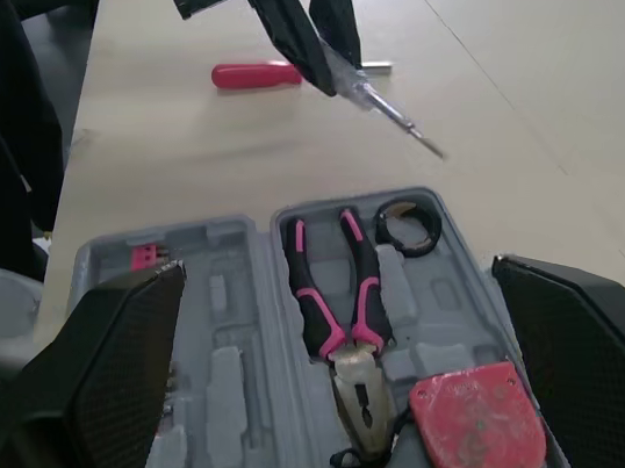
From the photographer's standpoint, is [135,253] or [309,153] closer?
[135,253]

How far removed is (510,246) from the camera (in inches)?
12.23

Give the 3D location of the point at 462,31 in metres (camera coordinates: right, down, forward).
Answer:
(0.167, -0.225, 0.507)

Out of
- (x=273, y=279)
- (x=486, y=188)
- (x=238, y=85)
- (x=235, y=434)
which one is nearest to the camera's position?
(x=235, y=434)

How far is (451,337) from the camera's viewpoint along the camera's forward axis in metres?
0.259

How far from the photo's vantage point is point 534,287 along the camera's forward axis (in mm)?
86

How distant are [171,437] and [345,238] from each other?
0.158 meters

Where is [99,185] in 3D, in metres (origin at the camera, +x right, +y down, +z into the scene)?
(-0.173, -0.040, 0.360)

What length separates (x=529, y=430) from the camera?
0.219 metres

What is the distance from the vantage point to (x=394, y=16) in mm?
532

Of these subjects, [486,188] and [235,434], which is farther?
[486,188]

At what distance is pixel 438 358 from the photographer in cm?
24.7

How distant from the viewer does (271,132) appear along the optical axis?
39.6 cm

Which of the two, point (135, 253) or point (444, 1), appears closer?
point (135, 253)

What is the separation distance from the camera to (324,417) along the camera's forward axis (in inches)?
8.96

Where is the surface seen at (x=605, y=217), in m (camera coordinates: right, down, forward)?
(0.209, -0.012, 0.328)

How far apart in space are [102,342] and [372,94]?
20.3 centimetres

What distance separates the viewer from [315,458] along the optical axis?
0.214 metres

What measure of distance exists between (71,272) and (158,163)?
117 mm

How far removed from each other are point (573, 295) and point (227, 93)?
41.1cm

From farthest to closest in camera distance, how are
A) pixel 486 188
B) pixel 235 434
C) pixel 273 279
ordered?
pixel 486 188, pixel 273 279, pixel 235 434

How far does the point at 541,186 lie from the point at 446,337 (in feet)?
0.535

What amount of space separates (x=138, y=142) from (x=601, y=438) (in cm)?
39.6
